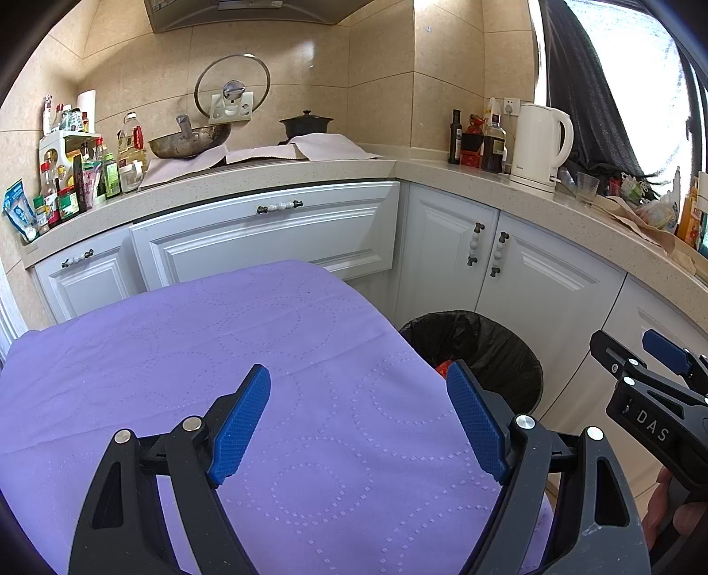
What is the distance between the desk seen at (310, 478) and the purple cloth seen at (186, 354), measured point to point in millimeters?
226
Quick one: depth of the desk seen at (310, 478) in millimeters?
186
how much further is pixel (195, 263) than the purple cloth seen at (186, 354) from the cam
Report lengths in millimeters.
299
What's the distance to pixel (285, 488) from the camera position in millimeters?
176
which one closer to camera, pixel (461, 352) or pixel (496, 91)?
pixel (461, 352)
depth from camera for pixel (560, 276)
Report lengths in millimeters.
472
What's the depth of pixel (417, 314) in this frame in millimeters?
962
